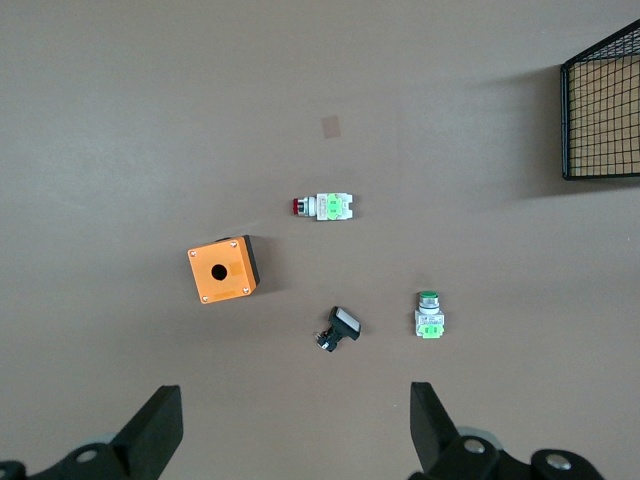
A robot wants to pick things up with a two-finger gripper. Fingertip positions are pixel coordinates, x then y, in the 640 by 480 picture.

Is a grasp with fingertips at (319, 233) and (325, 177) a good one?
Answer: Yes

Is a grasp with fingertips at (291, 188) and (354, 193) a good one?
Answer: No

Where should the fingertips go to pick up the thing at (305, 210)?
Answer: [[322, 187], [322, 225]]

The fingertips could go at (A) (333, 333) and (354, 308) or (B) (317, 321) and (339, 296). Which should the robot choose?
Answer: A

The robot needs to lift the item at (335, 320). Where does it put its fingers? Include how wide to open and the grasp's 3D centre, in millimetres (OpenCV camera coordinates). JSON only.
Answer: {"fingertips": [[322, 312], [366, 331]], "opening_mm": 72, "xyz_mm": [31, 116, 577]}

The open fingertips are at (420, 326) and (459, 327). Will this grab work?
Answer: No

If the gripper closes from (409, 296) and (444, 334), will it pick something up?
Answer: Yes

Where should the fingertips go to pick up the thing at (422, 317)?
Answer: [[408, 313], [446, 312]]

